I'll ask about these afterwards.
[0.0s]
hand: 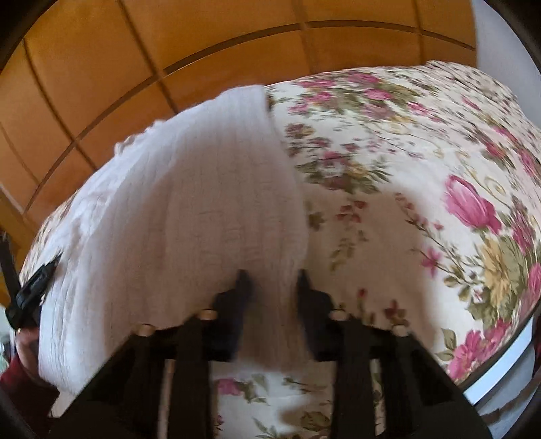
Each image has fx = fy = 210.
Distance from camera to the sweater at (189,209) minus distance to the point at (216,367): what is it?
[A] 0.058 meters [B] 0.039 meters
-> [A] 0.058 meters
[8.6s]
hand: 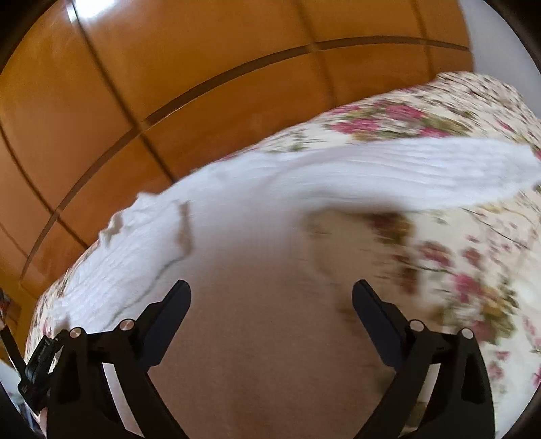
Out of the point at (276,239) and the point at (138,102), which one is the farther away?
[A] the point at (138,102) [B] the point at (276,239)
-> [A] the point at (138,102)
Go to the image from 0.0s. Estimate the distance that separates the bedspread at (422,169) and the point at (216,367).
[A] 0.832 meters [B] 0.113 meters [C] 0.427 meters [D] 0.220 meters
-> [D] 0.220 meters
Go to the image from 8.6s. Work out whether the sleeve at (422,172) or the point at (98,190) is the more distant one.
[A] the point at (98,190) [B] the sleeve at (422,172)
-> [A] the point at (98,190)
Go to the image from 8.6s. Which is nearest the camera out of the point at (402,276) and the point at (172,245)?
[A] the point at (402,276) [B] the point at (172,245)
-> [A] the point at (402,276)
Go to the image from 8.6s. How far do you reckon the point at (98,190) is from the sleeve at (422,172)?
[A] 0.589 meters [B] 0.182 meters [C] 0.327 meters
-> [A] 0.589 meters
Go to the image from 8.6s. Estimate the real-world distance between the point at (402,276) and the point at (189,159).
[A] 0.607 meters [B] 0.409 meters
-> [B] 0.409 meters
